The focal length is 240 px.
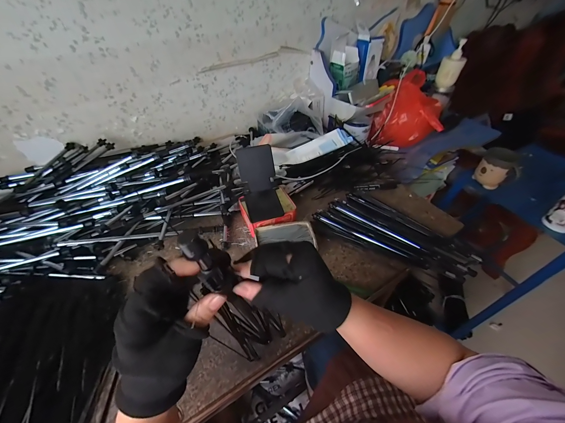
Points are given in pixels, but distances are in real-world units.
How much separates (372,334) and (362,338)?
0.012m

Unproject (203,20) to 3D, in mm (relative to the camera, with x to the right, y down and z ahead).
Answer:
(-200, -483, 608)

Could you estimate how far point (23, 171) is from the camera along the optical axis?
60.7cm

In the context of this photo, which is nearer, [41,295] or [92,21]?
[41,295]

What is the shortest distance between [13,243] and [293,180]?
634mm

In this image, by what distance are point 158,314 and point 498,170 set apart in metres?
0.952

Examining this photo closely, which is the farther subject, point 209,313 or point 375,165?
point 375,165

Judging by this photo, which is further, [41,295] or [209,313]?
[41,295]

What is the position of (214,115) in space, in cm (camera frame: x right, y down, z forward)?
(-21.8, -30.9, 77.2)

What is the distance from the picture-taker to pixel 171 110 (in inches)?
27.57

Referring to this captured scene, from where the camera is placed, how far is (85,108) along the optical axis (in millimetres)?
592

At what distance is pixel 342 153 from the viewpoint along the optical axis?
2.478ft

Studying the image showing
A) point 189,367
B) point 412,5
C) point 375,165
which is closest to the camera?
point 189,367

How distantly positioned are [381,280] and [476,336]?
1126mm

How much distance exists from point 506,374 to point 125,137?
878 mm

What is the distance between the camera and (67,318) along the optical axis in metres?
0.412

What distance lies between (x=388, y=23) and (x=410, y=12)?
124 mm

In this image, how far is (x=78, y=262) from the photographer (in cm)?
49.7

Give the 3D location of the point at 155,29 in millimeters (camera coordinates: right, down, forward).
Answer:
(-302, -434, 572)

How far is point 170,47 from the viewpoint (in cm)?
60.6

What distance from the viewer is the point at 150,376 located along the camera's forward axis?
0.178 m

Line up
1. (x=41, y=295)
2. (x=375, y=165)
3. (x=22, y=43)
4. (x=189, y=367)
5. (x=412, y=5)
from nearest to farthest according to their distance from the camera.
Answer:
(x=189, y=367) → (x=41, y=295) → (x=22, y=43) → (x=375, y=165) → (x=412, y=5)

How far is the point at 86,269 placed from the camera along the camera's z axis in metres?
0.499
